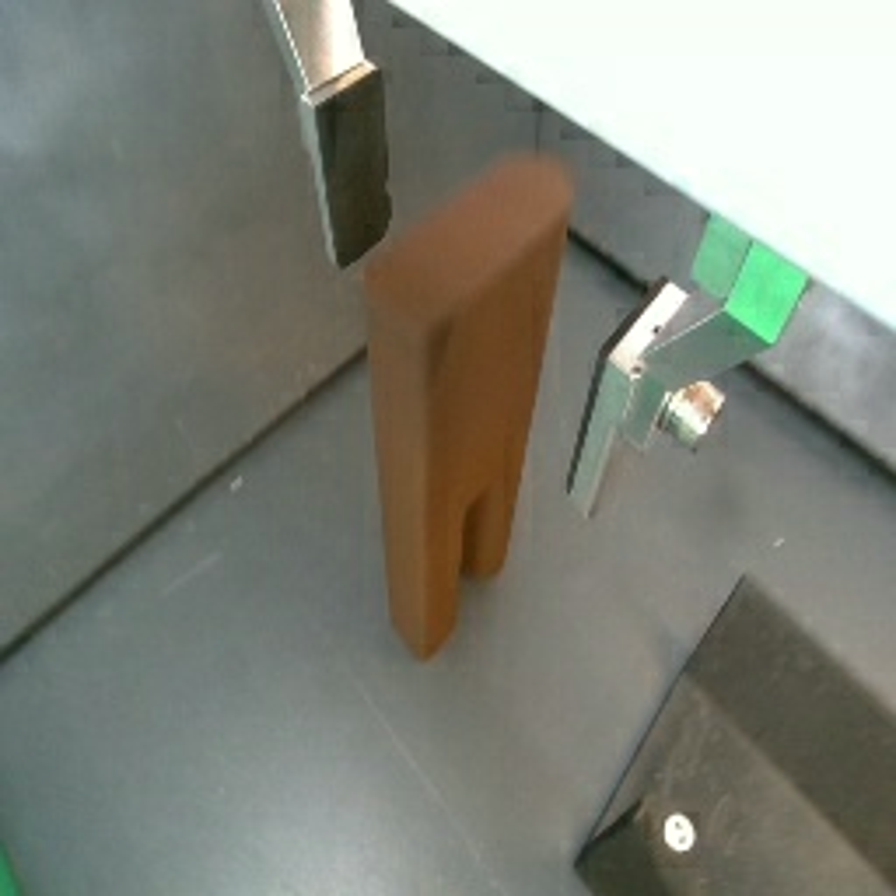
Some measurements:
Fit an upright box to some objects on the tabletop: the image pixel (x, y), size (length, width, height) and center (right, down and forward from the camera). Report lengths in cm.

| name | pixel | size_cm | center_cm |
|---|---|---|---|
| brown wooden block | [460, 309] | [6.3, 2.3, 15.0] | [0.5, 0.6, 19.5] |

